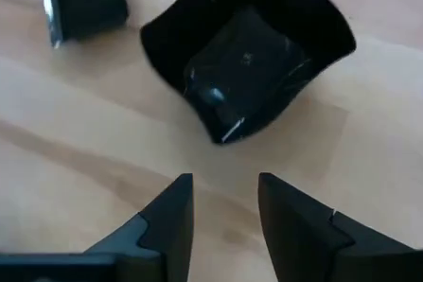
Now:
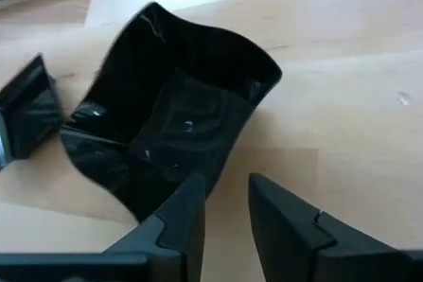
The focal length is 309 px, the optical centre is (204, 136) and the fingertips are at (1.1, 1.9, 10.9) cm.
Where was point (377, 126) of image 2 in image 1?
[399, 107]
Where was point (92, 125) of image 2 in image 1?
[163, 33]
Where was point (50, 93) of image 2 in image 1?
out of view
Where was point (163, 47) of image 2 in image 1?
out of view
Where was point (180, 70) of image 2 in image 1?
[253, 7]
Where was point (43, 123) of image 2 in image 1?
[104, 11]
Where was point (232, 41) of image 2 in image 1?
[320, 3]
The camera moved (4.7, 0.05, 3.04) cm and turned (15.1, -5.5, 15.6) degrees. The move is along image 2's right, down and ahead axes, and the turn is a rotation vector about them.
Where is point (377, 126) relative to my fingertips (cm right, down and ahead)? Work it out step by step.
Same point in image 1: (399, 107)
Lens distortion: small
Corrected for the turn = (399, 107) rotated by (-15.1, 5.5, -15.6) degrees = (435, 130)
Shift in x = 435 - 377 = 58 px
Pixels from centre = 435 - 204 = 231 px
Depth = (focal length * move right - pixels from centre * move ahead) / shift = (309 * 4.7 - 231 * 3.04) / 58 = (1452.3 - 702.24) / 58 = 750.06 / 58 = 12.9 cm
Right of the camera = (x - centre x) * depth / focal length = (377 - 204) * 12.9 / 309 = 7.2 cm
Down from the camera = (y - centre y) * depth / focal length = (126 - 136) * 12.9 / 309 = -0.4 cm
Offset = (right, down, depth) - fingertips = (7.2, -0.4, 12.9) - (1.1, 1.9, 10.9) = (6.1, -2.3, 2.0) cm
Would the fingertips close on that exact spot? no
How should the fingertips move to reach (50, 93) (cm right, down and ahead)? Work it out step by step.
Same point in image 1: out of view, so can't triangulate
Depth by eye ~ 20.7 cm
Right of the camera = (x - centre x) * depth / focal length = (50 - 204) * 20.7 / 309 = -10.3 cm
Down from the camera = (y - centre y) * depth / focal length = (93 - 136) * 20.7 / 309 = -2.9 cm
Offset = (right, down, depth) - fingertips = (-10.3, -2.9, 20.7) - (1.1, 1.9, 10.9) = (-11.4, -4.8, 9.8) cm
Would the fingertips close on that exact spot? no
